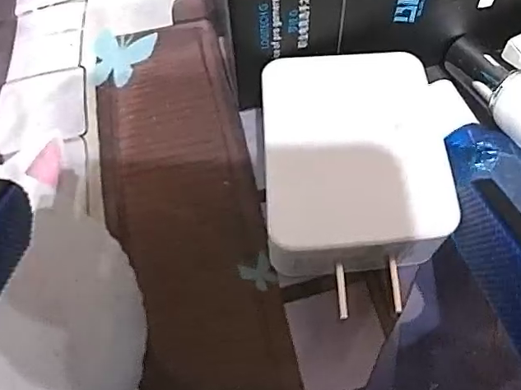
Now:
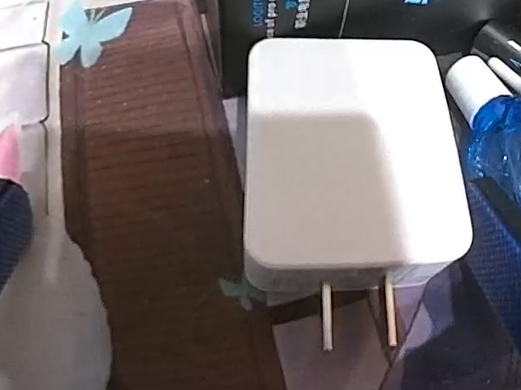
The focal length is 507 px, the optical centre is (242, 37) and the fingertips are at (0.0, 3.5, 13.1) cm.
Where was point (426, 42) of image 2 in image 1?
[416, 53]
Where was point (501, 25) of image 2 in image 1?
[471, 39]
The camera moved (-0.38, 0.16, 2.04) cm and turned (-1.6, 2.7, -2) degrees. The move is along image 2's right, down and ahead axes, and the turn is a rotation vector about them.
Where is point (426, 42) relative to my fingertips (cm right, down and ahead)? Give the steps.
Match in image 1: (416, 53)
Lens distortion: small
Corrected for the turn = (416, 53) rotated by (1.6, -2.7, 2) degrees = (389, 44)
Parallax in x = 389 − 426 = -37 px
Pixels from centre = 389 − 242 = 147 px
Depth = (focal length × move right − pixels from centre × move ahead) / parallax = (507 × (-0.38) − 147 × 2.04) / (-37) = (-192.66 − 299.88) / (-37) = -492.54 / (-37) = 13.3 cm
Right of the camera ≈ 5.1 cm
Down from the camera ≈ 0.1 cm
From the fingertips = (right, down, depth) − fingertips = (5.1, 0.1, 13.3) − (0.0, 3.5, 13.1) = (5.1, -3.4, 0.2) cm
Would closing now pinch that exact spot? no
